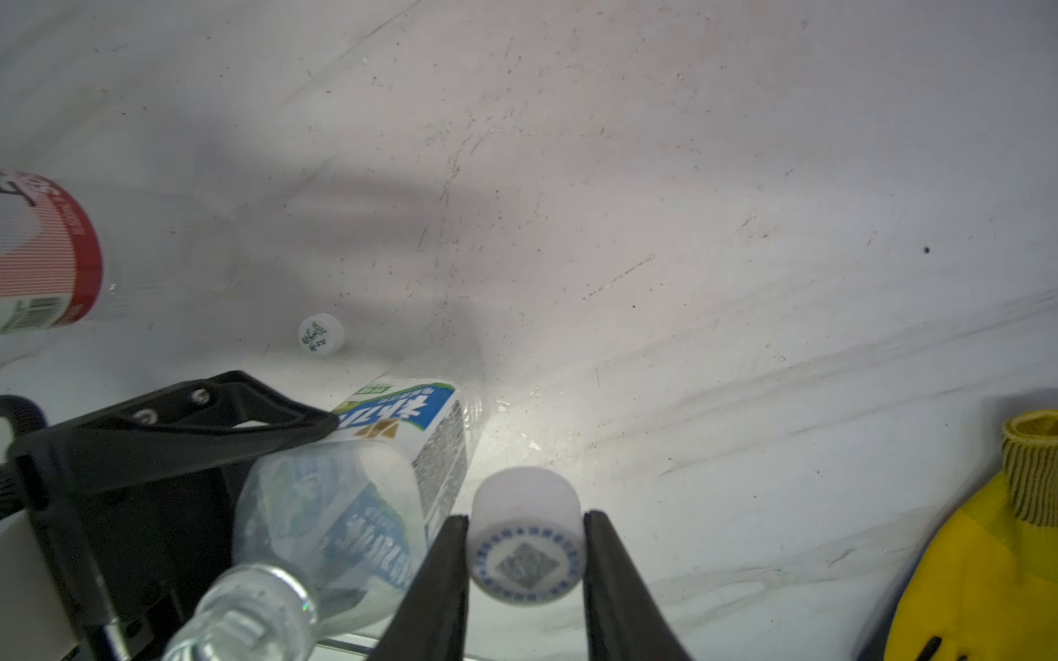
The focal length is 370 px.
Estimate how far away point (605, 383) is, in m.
0.267
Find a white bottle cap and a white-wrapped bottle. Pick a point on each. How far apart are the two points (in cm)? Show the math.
White bottle cap: pixel (527, 554), depth ≈ 8.3 cm
White-wrapped bottle: pixel (343, 508), depth ≈ 12.3 cm
Gap across the image ≈ 6.1 cm
Depth gap = 12.3 - 8.3 = 4.0 cm
Distance = √(gap across the image² + depth gap²) = √(6.1² + 4.0²) = 7.3 cm
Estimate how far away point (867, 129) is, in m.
0.225
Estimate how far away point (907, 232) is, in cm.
23.1
